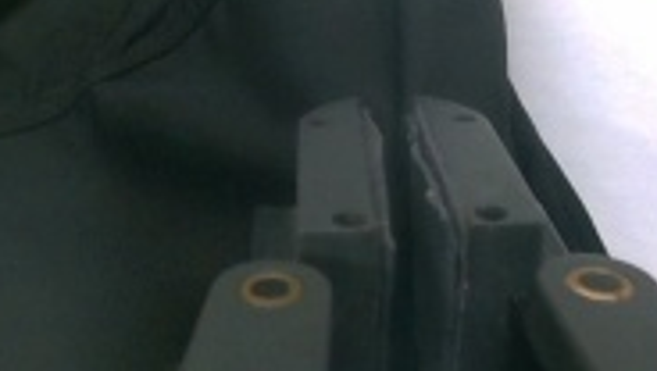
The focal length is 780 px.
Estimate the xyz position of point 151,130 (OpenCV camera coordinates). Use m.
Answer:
(-0.037, -0.012, 0.163)

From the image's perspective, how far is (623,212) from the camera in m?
0.15

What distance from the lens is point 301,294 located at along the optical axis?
72 millimetres

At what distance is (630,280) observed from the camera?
0.07 metres

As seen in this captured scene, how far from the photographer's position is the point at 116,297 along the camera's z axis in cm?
14.3

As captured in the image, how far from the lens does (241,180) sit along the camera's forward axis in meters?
0.15

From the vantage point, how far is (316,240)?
0.258 ft

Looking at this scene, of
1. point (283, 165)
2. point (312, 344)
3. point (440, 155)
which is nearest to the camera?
point (312, 344)

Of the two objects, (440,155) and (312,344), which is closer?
(312,344)

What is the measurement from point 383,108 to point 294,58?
0.03 meters

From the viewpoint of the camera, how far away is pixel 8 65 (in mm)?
181

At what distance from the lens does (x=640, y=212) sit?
153mm

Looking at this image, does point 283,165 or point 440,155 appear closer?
point 440,155

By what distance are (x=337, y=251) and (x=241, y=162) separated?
0.08 m

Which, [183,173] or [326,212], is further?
[183,173]

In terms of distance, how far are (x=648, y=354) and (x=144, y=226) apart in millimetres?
111

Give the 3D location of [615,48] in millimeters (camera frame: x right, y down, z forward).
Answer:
(63, -30, 170)

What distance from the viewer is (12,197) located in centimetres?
16.4

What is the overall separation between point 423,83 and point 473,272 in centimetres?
6.2

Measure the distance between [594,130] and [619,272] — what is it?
94 millimetres

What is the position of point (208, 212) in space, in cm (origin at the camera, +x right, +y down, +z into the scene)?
(-2.3, 0.5, 15.3)

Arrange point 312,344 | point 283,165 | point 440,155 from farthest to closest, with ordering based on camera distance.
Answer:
point 283,165, point 440,155, point 312,344

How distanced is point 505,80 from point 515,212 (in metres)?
0.07
